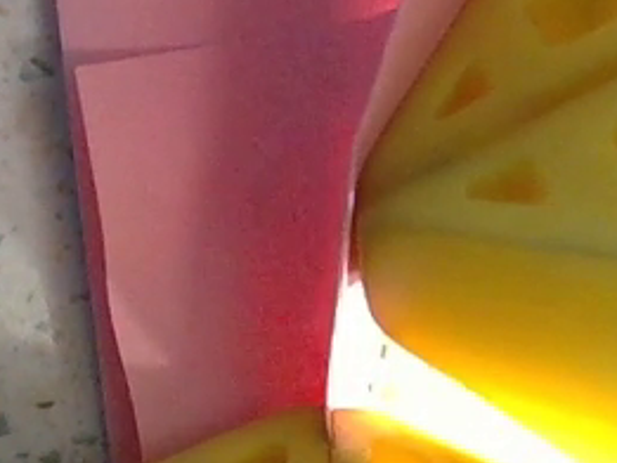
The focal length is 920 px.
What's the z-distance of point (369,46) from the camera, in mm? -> approximately 95 mm
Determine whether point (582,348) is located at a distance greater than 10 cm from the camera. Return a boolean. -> false
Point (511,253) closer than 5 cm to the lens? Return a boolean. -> false
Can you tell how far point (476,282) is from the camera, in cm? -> approximately 7.4 cm
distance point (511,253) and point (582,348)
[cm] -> approximately 1.0 cm
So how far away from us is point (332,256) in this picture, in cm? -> approximately 9.5 cm
